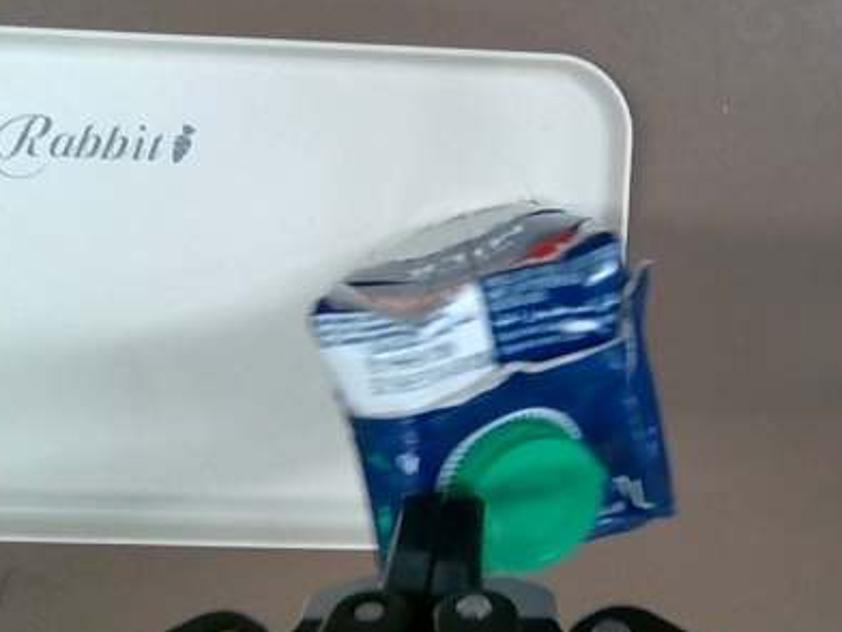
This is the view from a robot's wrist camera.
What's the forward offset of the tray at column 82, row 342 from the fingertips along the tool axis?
19.6 cm.

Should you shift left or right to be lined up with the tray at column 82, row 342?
Left.

